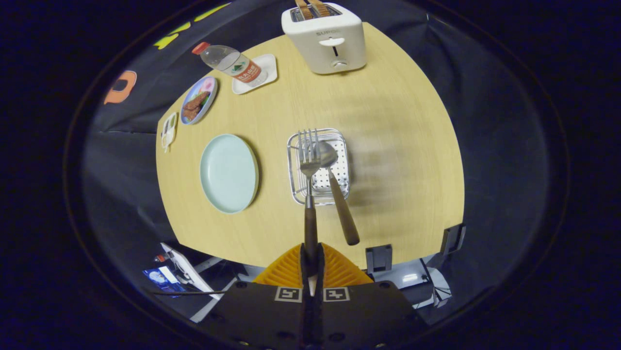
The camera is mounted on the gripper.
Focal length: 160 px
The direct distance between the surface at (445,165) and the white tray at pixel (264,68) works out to 49.0 cm.
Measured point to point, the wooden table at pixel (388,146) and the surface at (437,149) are 10.7 cm apart.
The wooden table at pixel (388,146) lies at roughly 24.7 cm from the camera.
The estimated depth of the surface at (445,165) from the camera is 22.0 cm.
